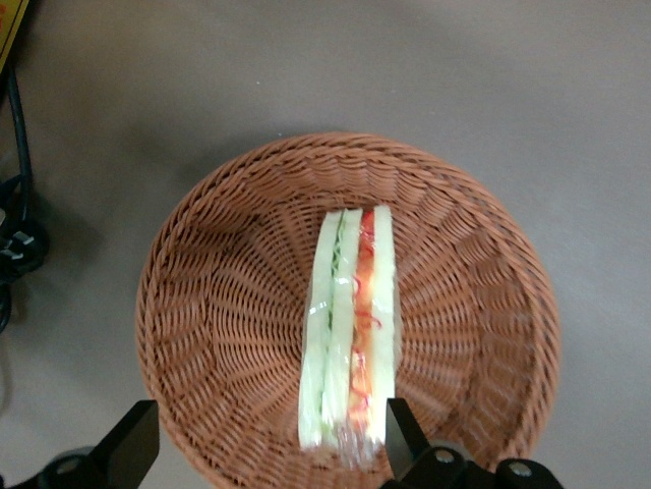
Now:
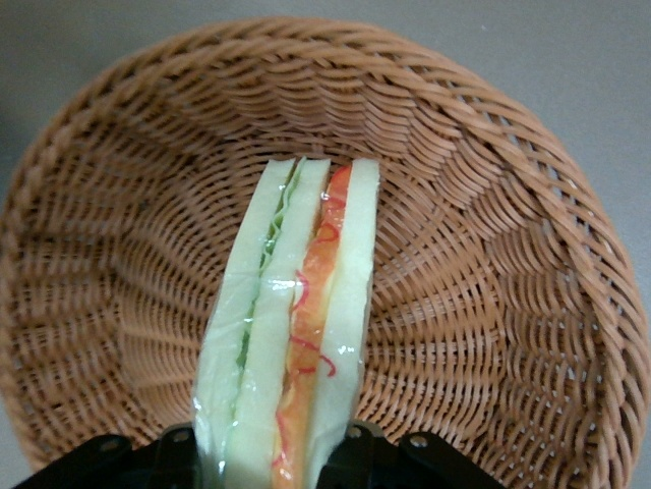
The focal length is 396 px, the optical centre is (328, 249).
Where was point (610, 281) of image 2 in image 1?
[525, 259]
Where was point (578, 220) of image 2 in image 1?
[501, 227]
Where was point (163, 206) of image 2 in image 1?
[239, 251]
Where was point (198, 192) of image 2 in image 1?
[263, 238]
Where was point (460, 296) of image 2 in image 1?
[445, 284]
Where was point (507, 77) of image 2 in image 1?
[453, 141]
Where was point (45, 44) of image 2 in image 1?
[145, 153]
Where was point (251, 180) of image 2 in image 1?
[299, 225]
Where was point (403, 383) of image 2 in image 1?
[416, 347]
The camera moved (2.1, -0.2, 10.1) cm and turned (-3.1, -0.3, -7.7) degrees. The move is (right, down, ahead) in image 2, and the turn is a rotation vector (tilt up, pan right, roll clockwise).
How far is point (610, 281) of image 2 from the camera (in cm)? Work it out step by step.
In image 1: (525, 259)
Lens distortion: small
Corrected for the turn = (525, 259) rotated by (3.1, 0.3, 7.7) degrees = (526, 264)
Parallax in x = 526 - 610 = -84 px
Pixels from centre = 526 - 328 = 198 px
Depth = (focal length * move right - pixels from centre * move ahead) / parallax = (396 * 2.1 - 198 * 10.1) / (-84) = (831.6 - 1999.8) / (-84) = -1168.2 / (-84) = 13.9 cm
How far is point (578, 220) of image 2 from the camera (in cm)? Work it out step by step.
In image 1: (501, 227)
Lens distortion: small
Corrected for the turn = (501, 227) rotated by (3.1, 0.3, 7.7) degrees = (507, 229)
Parallax in x = 507 - 578 = -71 px
Pixels from centre = 507 - 328 = 179 px
Depth = (focal length * move right - pixels from centre * move ahead) / parallax = (396 * 2.1 - 179 * 10.1) / (-71) = (831.6 - 1807.9) / (-71) = -976.3 / (-71) = 13.8 cm
